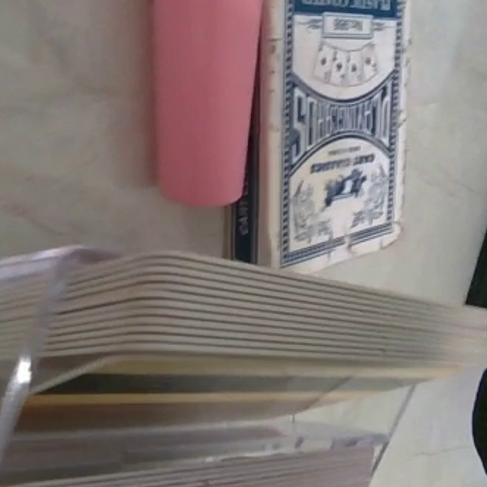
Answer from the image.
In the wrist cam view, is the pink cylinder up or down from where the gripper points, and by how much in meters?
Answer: 0.051 up
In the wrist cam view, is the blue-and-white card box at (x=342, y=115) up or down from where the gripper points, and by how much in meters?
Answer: 0.015 up
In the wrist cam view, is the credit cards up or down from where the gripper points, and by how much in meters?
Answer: 0.028 up
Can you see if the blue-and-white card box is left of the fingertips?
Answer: nope
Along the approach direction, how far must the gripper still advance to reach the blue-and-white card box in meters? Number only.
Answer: 0.095
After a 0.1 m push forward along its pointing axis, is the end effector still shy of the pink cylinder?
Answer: nope
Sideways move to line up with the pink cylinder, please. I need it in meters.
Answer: 0.005 to the right
